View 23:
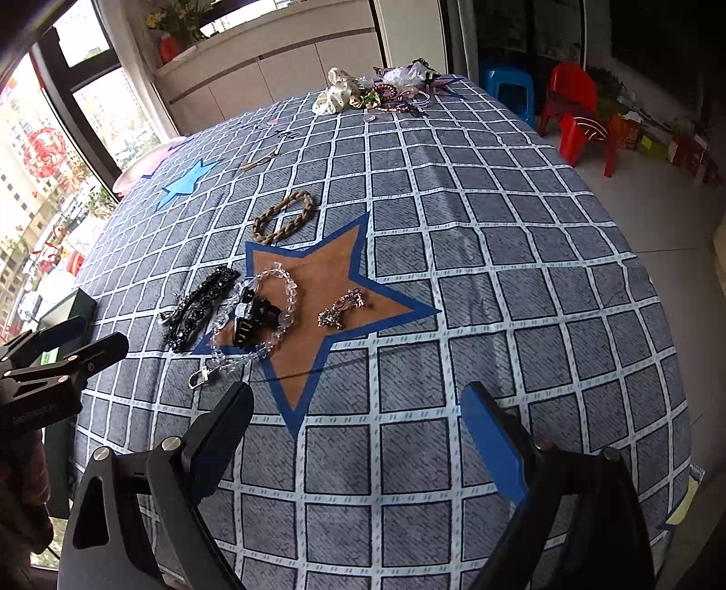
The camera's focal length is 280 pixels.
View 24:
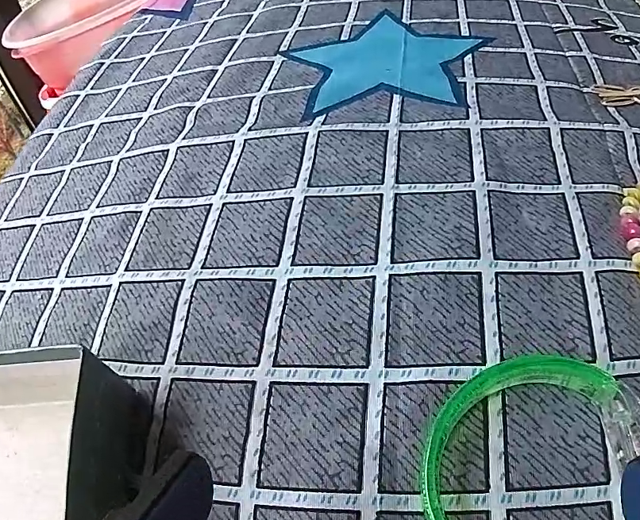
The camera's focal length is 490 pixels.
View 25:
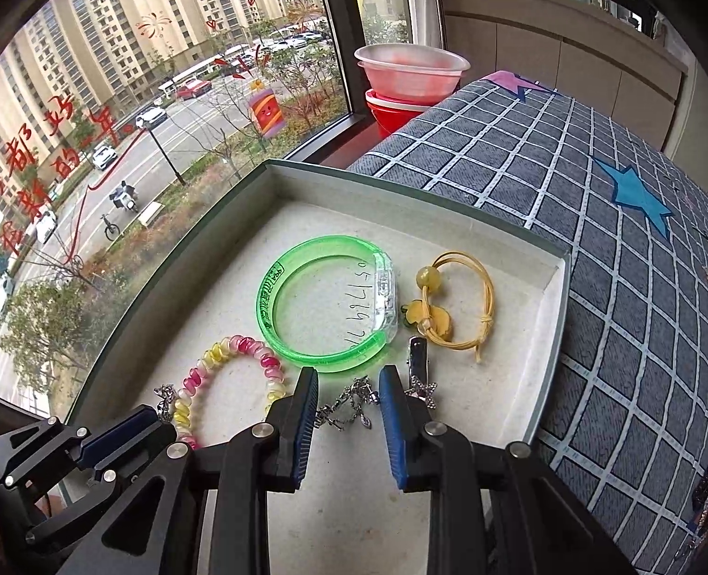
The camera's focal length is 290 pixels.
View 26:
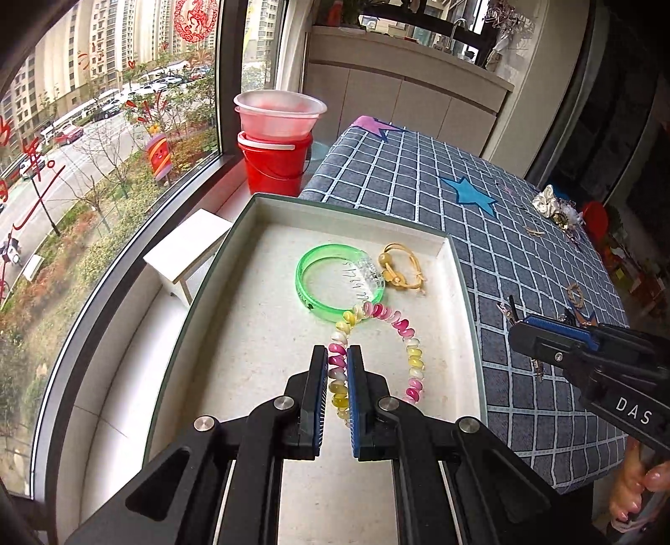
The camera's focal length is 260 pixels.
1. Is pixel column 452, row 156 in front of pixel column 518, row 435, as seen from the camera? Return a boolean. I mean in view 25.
false
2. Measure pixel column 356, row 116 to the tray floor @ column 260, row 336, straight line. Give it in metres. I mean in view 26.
1.476
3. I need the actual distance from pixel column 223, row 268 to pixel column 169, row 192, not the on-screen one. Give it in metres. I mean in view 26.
0.885
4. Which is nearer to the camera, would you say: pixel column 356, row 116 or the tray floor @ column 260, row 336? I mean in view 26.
tray floor @ column 260, row 336
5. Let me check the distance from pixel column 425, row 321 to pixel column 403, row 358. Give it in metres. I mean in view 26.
0.044
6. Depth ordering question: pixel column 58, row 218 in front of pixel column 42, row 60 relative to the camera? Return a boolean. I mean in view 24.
true
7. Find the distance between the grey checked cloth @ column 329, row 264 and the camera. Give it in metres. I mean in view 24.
0.189
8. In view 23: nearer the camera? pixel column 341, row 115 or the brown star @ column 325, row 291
brown star @ column 325, row 291
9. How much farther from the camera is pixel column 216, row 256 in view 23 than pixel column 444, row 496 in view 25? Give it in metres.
0.174
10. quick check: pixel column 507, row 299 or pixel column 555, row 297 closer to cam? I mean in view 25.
pixel column 555, row 297
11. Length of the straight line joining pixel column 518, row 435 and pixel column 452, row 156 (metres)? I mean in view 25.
0.216
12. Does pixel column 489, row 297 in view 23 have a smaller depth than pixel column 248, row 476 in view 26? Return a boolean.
false
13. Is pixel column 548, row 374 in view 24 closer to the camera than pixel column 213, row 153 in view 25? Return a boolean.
true
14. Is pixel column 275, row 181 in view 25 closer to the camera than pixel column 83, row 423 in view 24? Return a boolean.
false
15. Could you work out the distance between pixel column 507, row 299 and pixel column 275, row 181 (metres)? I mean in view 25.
0.176
